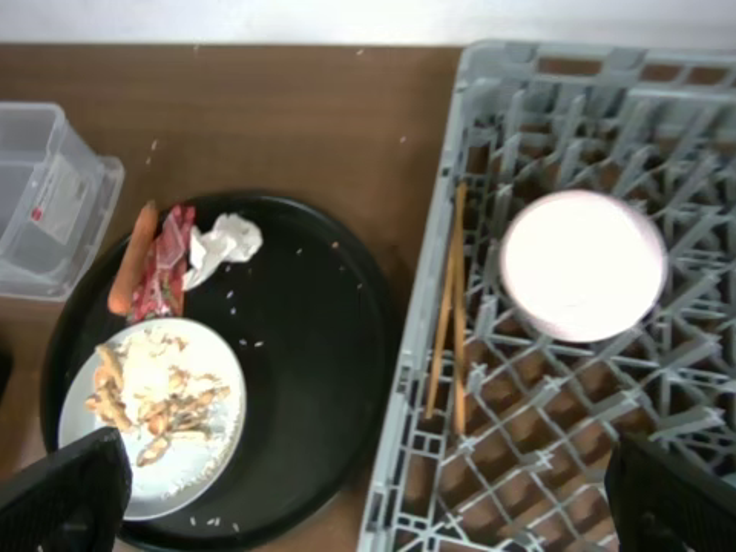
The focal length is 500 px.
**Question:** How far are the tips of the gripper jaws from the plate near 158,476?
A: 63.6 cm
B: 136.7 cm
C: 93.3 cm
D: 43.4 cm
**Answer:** D: 43.4 cm

